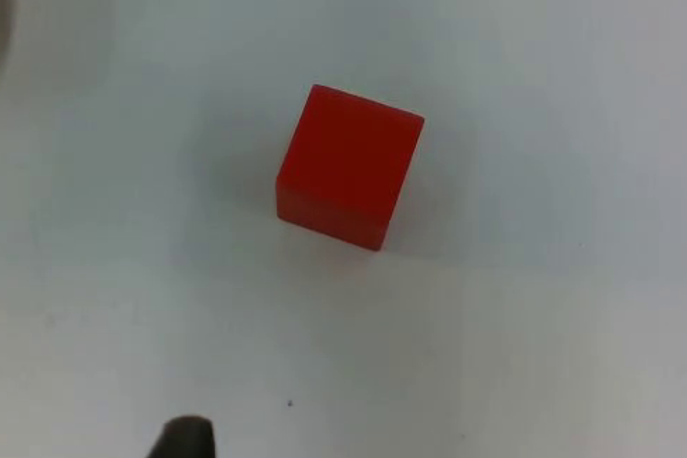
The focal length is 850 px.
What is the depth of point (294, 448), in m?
0.359
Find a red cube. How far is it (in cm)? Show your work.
Position in the image: (351, 165)
Edges: (322, 233), (368, 98)
Size in the image = √((368 - 322)² + (233 - 98)²) = 143 px
Physical size ≈ 6.3 cm
Distance = focal length × physical size / size in the image = 850 × 6.3 / 143 = 37.4 cm
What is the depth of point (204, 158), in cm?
40.0
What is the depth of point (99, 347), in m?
0.375
